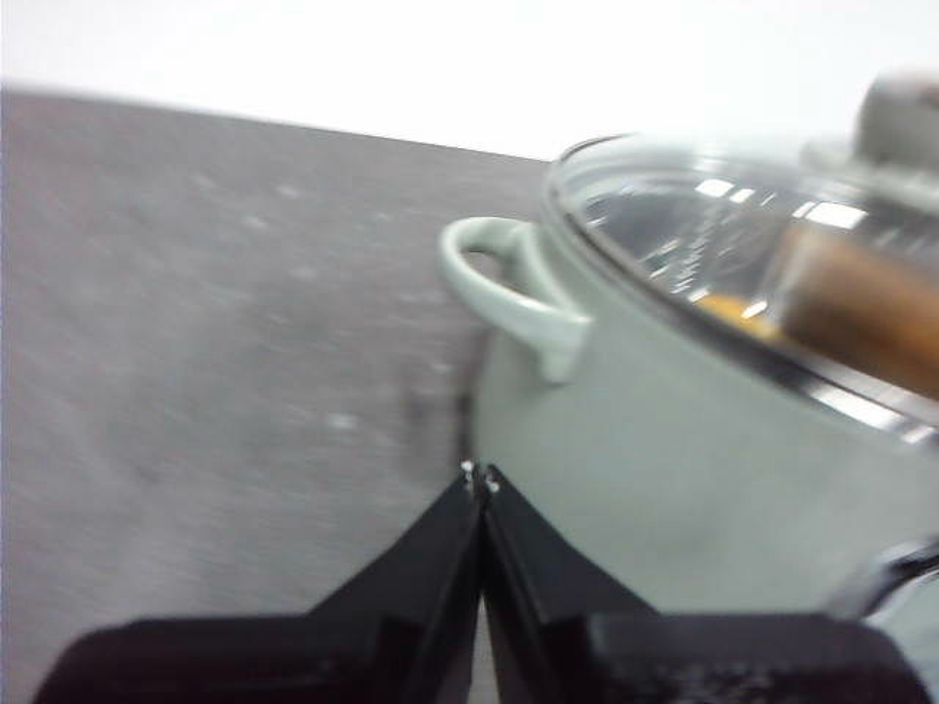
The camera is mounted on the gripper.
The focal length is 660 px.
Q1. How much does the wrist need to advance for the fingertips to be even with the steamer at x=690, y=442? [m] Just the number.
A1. 0.047

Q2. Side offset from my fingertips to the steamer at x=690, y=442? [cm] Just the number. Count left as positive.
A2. -5.7

